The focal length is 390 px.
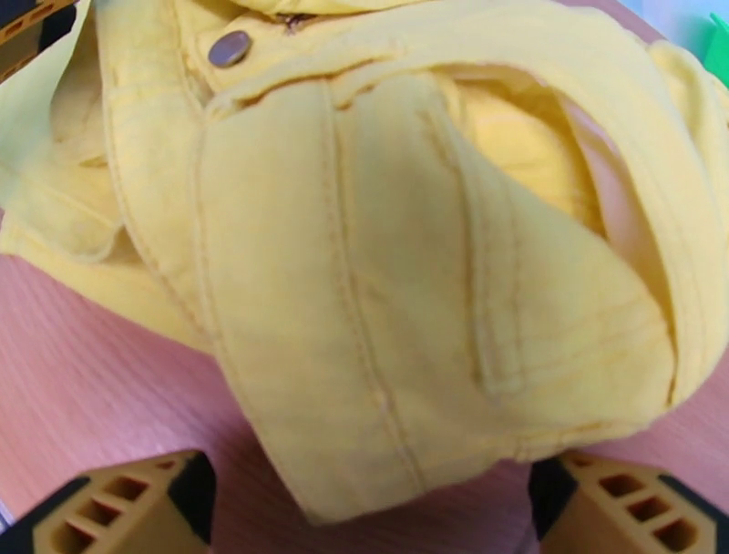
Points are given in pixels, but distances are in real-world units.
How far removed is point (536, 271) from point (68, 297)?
16.4 cm

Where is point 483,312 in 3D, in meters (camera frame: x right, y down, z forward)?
(0.021, 0.005, 0.071)

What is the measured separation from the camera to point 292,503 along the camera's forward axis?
10.7 cm

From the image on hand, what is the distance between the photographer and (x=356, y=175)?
7.6cm

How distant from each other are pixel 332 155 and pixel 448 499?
0.111 metres

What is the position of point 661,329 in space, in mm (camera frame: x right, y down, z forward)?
(66, 10, 68)

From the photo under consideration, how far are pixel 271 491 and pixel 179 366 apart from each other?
5.2 cm

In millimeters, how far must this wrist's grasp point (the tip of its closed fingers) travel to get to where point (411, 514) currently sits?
35

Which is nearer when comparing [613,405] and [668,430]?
[613,405]

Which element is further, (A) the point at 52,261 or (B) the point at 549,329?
(A) the point at 52,261

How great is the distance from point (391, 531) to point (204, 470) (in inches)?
2.55

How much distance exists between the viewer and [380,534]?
10.7 cm

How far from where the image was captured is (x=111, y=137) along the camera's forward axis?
0.086 m

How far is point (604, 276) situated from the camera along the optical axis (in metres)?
0.070

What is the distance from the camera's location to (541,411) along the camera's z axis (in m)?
0.071

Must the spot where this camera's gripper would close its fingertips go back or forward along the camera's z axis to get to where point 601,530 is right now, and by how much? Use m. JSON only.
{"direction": "back", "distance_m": 0.034}

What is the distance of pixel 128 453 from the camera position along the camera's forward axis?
10.4 cm

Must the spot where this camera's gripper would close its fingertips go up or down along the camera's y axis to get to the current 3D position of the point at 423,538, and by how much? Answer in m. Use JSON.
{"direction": "down", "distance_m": 0.037}

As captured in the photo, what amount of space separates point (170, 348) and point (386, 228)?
0.297 feet

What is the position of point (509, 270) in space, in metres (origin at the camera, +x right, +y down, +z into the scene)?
(0.026, -0.003, 0.071)

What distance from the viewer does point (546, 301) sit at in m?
0.070

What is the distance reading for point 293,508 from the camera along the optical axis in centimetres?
10.6

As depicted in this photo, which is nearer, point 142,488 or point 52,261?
point 142,488

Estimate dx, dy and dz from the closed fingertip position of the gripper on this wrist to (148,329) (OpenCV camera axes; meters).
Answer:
(-0.082, -0.033, 0.028)

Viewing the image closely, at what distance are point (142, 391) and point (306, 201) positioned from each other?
0.307 feet
